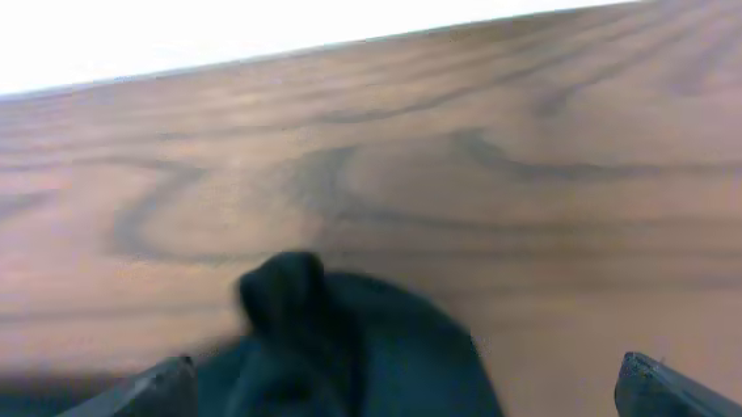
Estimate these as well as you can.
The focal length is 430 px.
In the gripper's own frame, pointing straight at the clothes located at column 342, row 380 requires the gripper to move down.
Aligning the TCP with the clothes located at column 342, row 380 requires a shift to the left.
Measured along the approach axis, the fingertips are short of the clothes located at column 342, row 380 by 2.4 in.
